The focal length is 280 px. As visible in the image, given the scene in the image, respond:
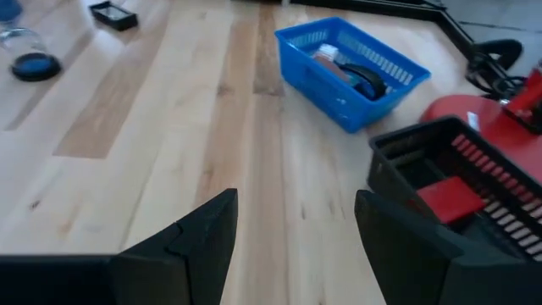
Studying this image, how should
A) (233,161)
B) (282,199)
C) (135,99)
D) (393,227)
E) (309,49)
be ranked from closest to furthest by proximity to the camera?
(393,227) < (282,199) < (233,161) < (135,99) < (309,49)

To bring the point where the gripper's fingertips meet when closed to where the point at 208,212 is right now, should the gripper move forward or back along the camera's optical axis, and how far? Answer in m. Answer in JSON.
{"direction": "back", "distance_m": 0.027}

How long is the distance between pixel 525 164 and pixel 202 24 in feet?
1.494

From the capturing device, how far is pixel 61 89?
0.300 m

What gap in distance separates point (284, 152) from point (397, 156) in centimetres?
10.9

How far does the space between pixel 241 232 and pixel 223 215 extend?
0.475 feet

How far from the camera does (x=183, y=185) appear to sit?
0.795 ft

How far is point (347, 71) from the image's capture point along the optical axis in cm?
35.4

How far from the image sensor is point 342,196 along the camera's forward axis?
256 millimetres

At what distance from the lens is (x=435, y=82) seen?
40.6 cm

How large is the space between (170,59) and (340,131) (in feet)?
0.784

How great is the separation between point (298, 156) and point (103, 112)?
20.9 centimetres

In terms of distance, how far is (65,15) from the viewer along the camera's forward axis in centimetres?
40.1

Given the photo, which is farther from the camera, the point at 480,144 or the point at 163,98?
the point at 163,98

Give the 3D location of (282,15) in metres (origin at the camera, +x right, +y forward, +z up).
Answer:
(0.019, 0.492, 0.248)

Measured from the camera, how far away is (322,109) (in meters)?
0.329

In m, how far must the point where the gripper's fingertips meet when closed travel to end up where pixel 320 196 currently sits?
0.150

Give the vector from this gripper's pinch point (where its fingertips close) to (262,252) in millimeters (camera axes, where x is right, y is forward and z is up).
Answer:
(-18, 104, -58)

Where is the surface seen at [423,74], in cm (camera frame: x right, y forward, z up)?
(17.3, 31.0, 9.1)

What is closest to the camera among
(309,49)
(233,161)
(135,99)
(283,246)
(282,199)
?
(283,246)

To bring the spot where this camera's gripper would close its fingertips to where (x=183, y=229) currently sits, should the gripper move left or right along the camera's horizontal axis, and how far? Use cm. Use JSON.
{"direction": "left", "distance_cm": 3.3}

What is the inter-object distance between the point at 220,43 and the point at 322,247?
0.322 meters

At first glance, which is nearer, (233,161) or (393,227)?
(393,227)

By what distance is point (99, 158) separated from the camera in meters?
0.249

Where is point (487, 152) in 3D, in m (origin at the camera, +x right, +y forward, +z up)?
(0.195, 0.246, 0.002)

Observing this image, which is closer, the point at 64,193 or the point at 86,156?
the point at 64,193

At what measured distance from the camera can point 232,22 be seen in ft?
1.478
